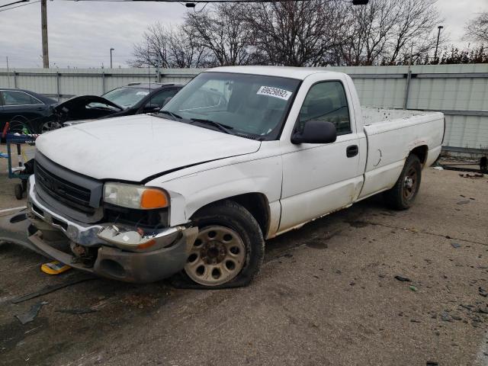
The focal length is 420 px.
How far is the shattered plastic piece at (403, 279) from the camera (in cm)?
391.2
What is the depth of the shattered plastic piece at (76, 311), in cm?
312.1
